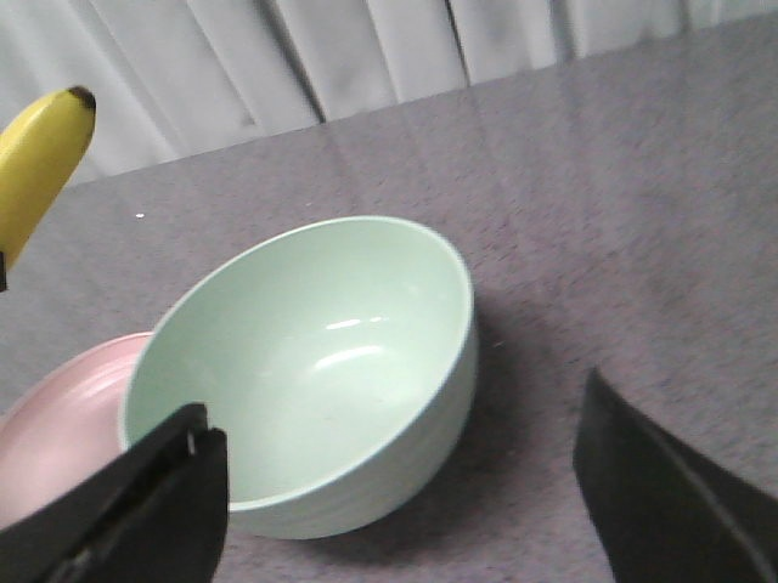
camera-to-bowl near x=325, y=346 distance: 41.2 cm
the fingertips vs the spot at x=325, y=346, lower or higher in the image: Lower
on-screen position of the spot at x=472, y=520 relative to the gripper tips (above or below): Below
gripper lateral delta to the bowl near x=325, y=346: Left 4.7 cm
